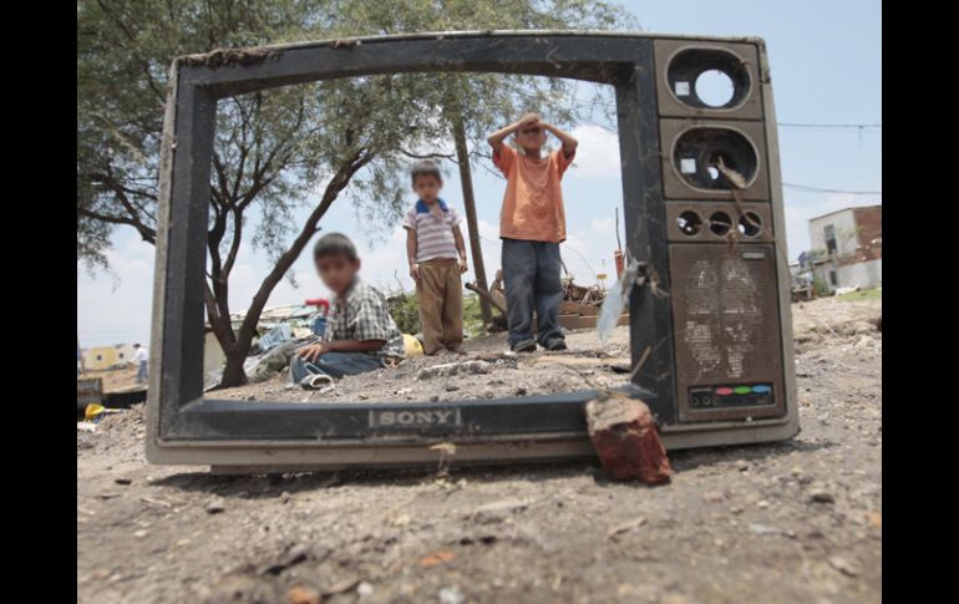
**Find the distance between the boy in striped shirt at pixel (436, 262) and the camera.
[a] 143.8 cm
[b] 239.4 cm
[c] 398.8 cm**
[c]

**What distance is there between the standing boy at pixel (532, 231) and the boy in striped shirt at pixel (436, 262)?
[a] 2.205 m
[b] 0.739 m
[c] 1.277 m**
[b]

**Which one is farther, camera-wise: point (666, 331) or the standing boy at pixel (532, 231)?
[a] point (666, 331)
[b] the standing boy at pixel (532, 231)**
[b]

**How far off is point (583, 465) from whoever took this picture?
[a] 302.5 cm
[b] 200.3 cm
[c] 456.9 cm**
[b]

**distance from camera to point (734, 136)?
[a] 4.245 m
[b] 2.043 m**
[b]

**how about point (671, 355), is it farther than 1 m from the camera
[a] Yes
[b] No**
[a]

